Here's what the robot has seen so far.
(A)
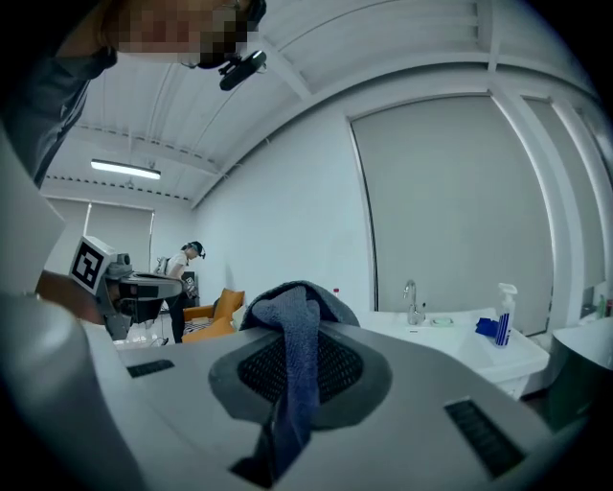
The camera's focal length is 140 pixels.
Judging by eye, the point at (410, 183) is 0.88 metres from the camera.
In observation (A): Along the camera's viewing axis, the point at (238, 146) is 1.74 metres out.
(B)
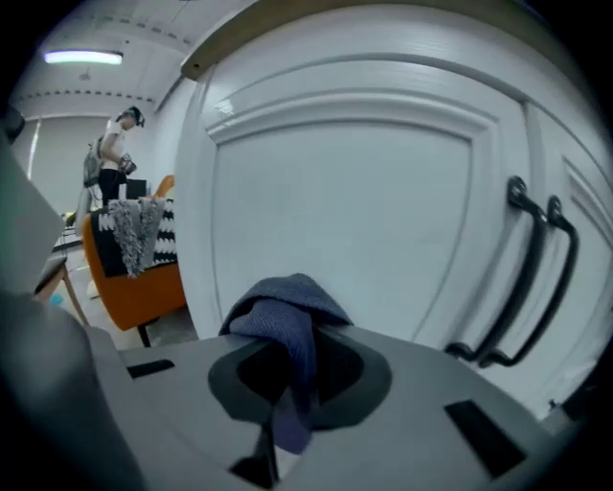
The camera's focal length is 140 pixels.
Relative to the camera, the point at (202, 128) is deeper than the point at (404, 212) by 0.05 metres.
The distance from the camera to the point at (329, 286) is 0.09 metres.
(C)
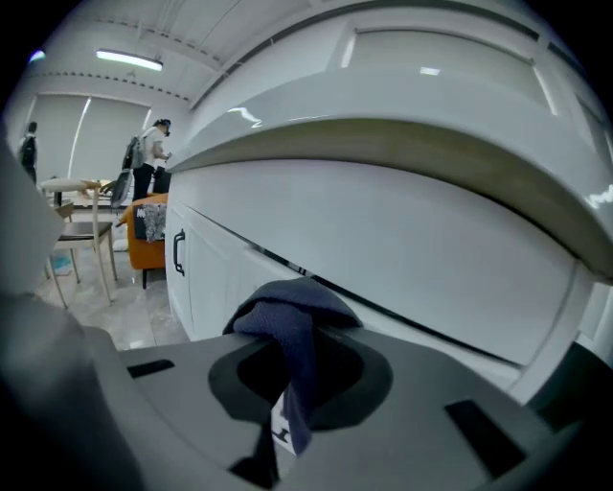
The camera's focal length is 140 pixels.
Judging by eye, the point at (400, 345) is 0.06 metres from the camera.
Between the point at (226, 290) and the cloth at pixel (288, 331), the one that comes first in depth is the cloth at pixel (288, 331).
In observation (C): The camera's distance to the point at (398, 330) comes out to 0.09 metres.
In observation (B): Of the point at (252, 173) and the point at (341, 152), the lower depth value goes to the point at (341, 152).
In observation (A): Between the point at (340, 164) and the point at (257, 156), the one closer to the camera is the point at (340, 164).
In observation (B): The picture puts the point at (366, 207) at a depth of 0.07 metres.
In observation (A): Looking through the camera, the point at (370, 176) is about 1.06 metres away.
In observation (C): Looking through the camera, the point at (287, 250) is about 0.11 metres away.
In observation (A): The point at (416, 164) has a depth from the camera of 0.84 metres.
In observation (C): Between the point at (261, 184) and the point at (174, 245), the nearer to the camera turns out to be the point at (261, 184).
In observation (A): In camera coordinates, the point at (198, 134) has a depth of 1.39 metres.
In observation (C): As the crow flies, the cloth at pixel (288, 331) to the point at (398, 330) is 0.08 metres.
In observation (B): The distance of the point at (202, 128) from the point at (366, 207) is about 0.18 metres.
